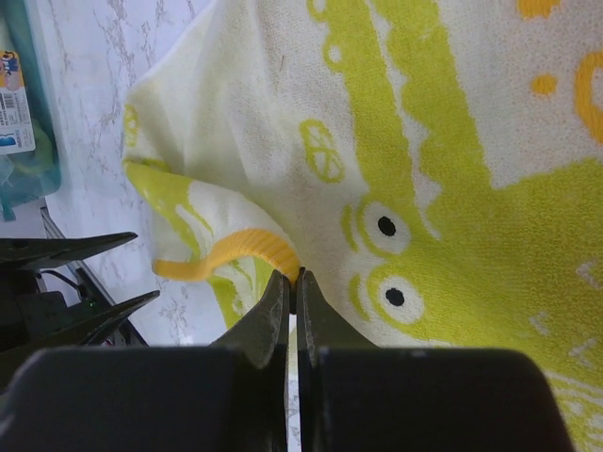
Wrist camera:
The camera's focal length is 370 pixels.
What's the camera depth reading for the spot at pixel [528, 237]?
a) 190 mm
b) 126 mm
b

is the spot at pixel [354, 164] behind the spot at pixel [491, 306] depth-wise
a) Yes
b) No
a

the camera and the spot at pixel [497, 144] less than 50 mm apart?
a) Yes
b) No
b

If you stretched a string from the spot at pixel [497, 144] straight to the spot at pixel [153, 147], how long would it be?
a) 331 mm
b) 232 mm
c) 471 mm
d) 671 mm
b

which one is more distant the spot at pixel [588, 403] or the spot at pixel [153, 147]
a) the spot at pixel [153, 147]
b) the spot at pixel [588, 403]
a

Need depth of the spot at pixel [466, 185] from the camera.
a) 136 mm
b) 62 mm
a

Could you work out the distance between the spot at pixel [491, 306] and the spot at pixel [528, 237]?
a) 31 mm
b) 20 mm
a

